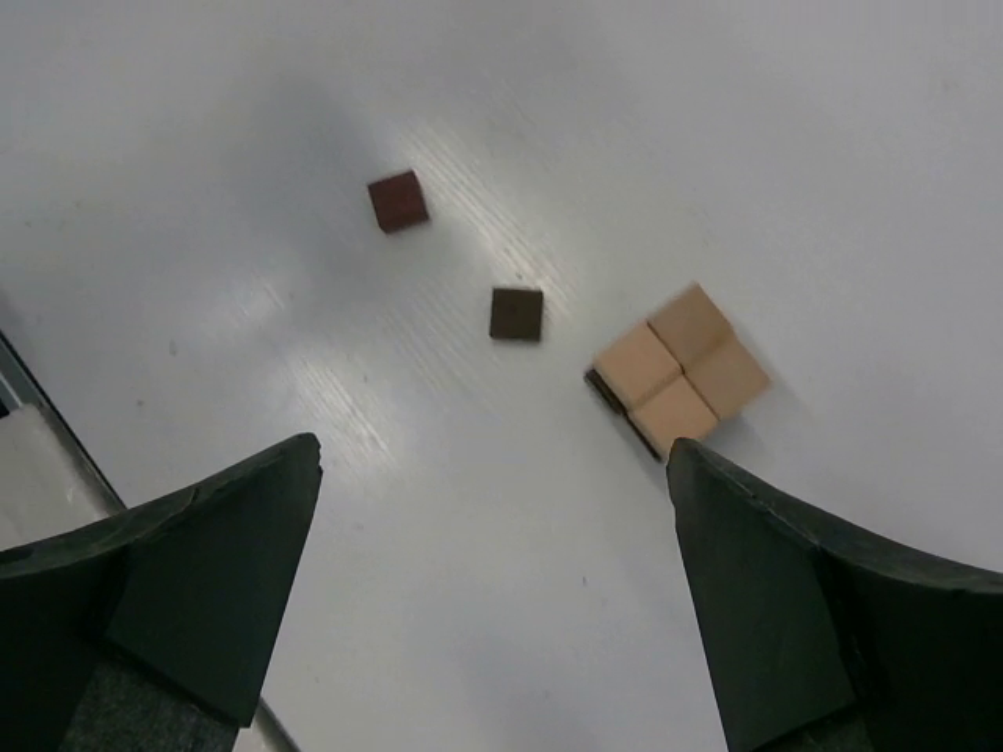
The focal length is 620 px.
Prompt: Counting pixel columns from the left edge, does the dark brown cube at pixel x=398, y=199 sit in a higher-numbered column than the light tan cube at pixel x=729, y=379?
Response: No.

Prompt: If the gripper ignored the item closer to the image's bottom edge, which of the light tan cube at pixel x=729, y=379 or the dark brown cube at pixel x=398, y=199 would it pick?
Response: The dark brown cube.

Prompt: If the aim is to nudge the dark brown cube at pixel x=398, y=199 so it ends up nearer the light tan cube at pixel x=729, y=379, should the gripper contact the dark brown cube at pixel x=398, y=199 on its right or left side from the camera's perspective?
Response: Left.

